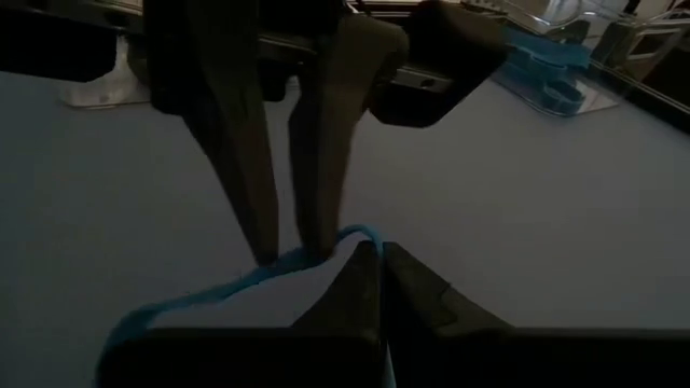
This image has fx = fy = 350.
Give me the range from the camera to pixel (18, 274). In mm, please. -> Roughly 181 millimetres.
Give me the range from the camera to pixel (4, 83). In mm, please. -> Roughly 300 millimetres.
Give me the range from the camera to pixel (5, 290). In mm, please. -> Roughly 175 millimetres.
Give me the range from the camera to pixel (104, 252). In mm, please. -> Roughly 197 millimetres.
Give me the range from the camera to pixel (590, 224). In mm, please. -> Roughly 269 millimetres.
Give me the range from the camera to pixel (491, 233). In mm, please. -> Roughly 248 millimetres.
